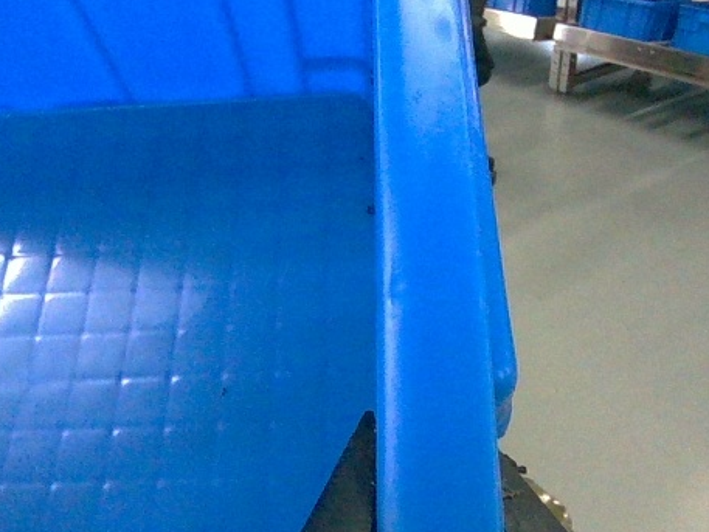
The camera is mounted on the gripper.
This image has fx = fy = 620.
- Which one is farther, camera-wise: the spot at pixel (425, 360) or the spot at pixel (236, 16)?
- The spot at pixel (236, 16)
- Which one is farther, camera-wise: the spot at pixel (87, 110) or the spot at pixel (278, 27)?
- The spot at pixel (87, 110)
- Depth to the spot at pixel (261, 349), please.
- 26.2 cm
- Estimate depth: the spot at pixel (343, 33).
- 29.0 cm
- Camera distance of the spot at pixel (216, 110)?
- 31.8 cm
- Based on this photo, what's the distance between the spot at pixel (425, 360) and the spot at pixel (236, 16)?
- 24.0 cm
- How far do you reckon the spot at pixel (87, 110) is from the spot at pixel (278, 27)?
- 11.7 cm
